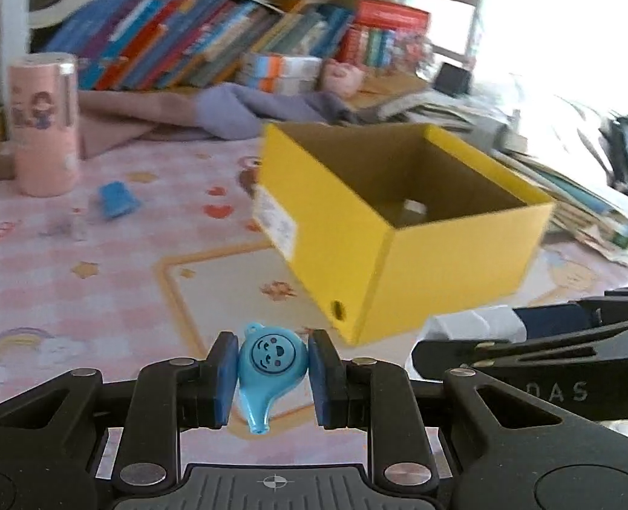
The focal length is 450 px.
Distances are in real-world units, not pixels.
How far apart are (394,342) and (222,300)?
159mm

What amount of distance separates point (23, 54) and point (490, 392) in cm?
73.4

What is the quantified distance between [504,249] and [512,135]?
455 mm

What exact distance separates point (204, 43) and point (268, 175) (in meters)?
0.453

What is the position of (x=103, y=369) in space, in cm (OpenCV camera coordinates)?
(-15.8, 8.9, 31.1)

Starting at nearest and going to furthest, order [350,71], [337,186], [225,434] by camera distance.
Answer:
[225,434], [337,186], [350,71]

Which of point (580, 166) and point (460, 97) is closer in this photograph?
point (460, 97)

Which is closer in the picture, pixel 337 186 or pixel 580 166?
pixel 337 186

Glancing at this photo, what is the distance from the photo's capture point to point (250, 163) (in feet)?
2.163

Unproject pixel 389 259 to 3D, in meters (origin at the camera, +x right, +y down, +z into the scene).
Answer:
(0.057, 0.003, 0.335)

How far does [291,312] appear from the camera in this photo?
40.9 centimetres

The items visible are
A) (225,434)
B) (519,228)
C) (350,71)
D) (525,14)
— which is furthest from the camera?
(525,14)

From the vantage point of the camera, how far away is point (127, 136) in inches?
24.86

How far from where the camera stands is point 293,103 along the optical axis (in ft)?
2.679

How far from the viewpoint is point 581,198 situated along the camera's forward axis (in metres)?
0.666

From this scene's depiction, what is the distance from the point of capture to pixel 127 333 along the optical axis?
346 mm

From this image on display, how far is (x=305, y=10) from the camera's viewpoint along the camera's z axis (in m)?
0.831

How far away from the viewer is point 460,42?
1040 mm

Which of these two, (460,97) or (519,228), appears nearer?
(519,228)

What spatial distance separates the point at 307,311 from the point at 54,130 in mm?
352

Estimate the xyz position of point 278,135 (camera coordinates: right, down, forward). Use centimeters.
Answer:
(-3.5, -12.0, 44.3)

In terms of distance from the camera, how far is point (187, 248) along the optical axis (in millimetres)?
457

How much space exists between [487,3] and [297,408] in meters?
1.009
